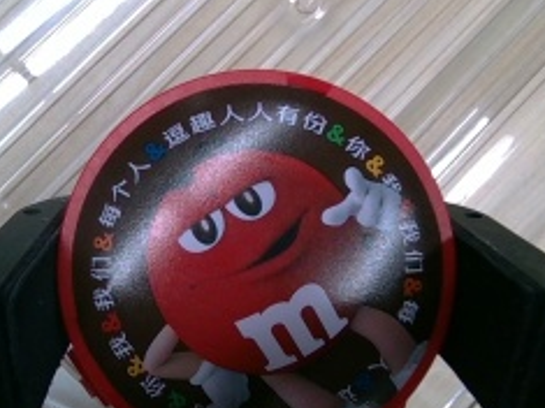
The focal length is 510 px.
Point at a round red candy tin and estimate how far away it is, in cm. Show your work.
Position in the image: (258, 258)
Opposite edges: (59, 267), (453, 267)
Apparent size = 453 - 59 = 394 px
Physical size ≈ 6.5 cm
Depth = focal length · physical size / apparent size = 510 · 6.5 / 394 = 8.4 cm
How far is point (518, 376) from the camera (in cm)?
7.5
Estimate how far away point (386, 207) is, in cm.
8.1
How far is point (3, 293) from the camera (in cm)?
7.0
